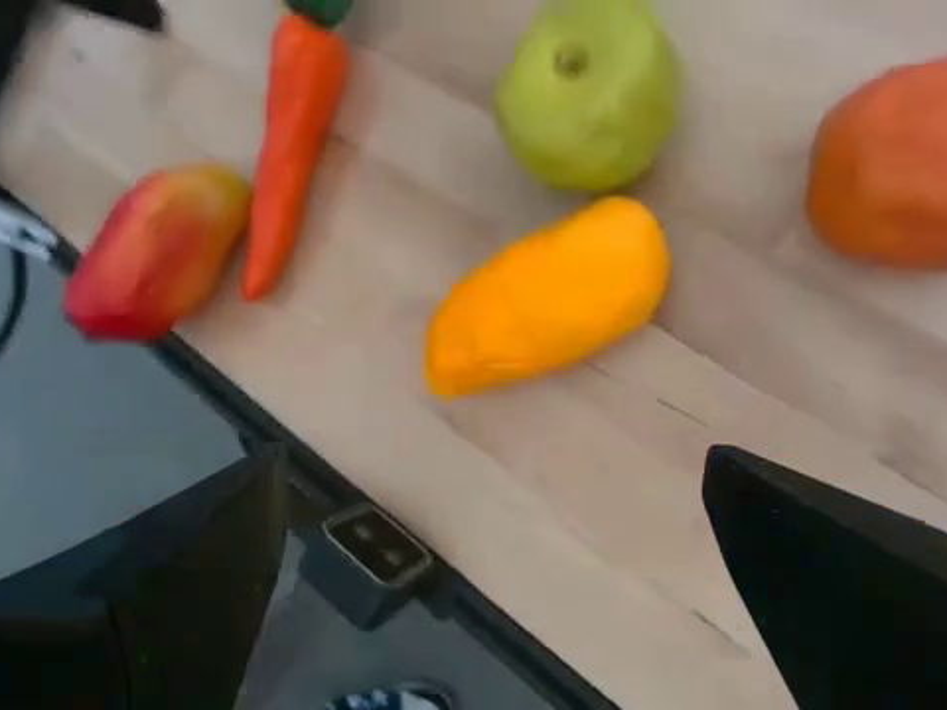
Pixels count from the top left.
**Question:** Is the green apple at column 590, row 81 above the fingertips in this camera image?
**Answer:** Yes.

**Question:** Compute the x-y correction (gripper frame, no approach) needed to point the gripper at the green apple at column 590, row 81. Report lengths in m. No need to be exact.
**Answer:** The gripper should go 0.04 m to the right and 0.07 m up.

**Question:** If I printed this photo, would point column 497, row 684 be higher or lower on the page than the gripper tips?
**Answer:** In the photo, point column 497, row 684 appears lower than the gripper tips.

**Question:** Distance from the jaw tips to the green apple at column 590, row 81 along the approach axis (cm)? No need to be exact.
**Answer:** About 16 cm, forward only.

